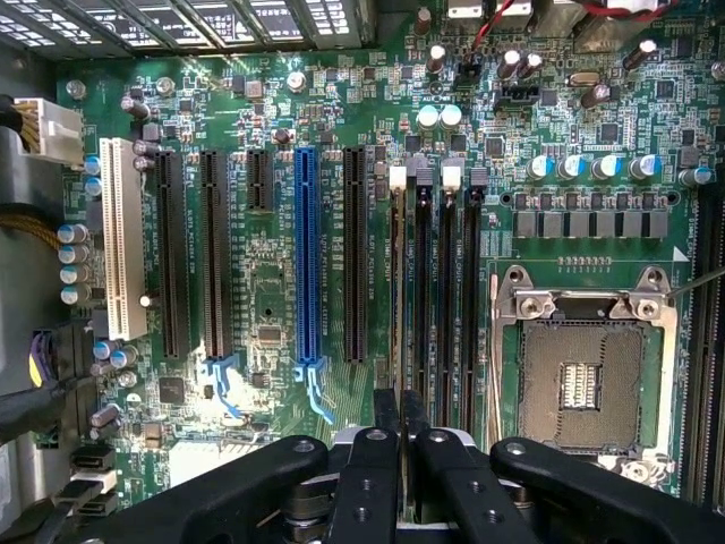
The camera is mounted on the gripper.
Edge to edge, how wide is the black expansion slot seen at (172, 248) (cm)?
1.1
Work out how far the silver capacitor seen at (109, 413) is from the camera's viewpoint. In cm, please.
20.2
